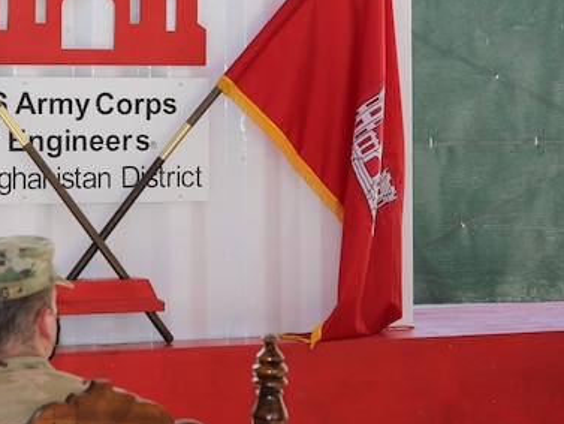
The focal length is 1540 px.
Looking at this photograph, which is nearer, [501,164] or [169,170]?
[169,170]

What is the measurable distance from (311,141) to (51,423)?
147 inches

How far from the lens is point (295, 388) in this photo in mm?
5797

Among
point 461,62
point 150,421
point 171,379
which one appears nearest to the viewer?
point 150,421

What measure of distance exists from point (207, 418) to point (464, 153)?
4082mm

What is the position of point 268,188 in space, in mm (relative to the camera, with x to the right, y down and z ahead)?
(-53, -94, 6069)

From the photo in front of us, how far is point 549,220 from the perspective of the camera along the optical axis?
30.9 feet

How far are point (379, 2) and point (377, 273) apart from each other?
1.05 meters

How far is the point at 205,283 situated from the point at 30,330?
117 inches

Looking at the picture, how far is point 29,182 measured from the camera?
5.79 metres

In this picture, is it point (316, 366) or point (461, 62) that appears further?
point (461, 62)

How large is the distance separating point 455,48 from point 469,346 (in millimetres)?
3791

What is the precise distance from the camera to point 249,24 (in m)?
6.02

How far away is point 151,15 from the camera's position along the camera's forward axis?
589 cm

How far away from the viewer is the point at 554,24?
371 inches

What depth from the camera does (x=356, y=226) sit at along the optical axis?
5.92m

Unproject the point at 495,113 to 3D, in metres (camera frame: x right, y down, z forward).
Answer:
(1.31, -0.60, 9.40)

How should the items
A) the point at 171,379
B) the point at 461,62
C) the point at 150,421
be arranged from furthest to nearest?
the point at 461,62
the point at 171,379
the point at 150,421

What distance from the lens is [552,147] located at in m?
9.39

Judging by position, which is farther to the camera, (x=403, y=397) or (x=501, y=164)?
(x=501, y=164)

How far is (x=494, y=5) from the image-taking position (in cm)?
942

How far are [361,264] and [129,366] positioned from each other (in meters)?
0.96

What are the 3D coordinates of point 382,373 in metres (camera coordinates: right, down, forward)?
(0.38, 0.61, 5.87)
